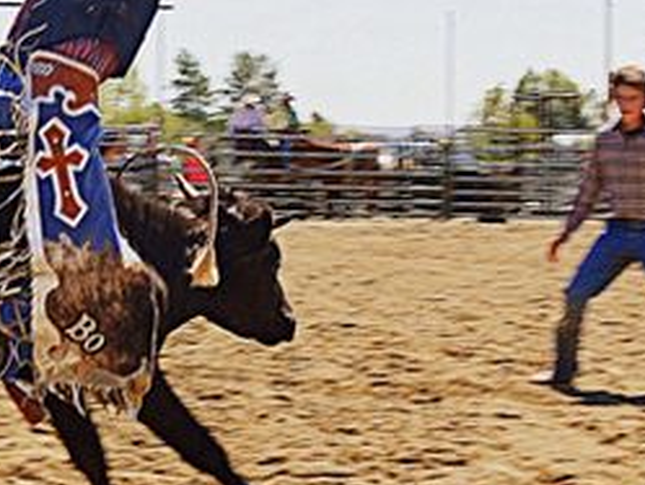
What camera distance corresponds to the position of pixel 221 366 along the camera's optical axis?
8033 mm

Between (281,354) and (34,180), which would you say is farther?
(281,354)

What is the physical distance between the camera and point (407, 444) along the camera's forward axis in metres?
6.47

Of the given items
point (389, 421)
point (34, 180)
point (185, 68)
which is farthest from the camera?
point (185, 68)

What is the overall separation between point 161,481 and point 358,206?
16932 millimetres

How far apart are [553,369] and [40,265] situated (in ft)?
12.7

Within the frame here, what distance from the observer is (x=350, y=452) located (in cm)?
632

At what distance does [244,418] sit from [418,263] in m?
7.61

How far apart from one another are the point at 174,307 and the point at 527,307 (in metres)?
5.75

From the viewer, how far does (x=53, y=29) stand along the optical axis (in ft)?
16.5

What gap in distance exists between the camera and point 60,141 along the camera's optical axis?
4985 millimetres

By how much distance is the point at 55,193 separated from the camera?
4.99 m

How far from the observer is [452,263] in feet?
47.7

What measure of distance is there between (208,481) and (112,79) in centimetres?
146

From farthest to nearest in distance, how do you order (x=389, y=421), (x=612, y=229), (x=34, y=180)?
1. (x=612, y=229)
2. (x=389, y=421)
3. (x=34, y=180)

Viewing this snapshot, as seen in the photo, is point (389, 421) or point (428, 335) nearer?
point (389, 421)

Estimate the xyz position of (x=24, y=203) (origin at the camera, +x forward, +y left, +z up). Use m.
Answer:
(5.02, 0.83, 0.11)

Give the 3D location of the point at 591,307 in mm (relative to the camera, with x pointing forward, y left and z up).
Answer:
(11102, -1610, -385)

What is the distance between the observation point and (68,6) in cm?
501

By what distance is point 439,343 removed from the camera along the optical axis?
360 inches

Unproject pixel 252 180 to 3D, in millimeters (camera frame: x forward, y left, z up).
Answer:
(22041, 850, 756)

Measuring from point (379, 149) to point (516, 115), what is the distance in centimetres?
1134

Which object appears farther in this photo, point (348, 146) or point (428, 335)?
point (348, 146)
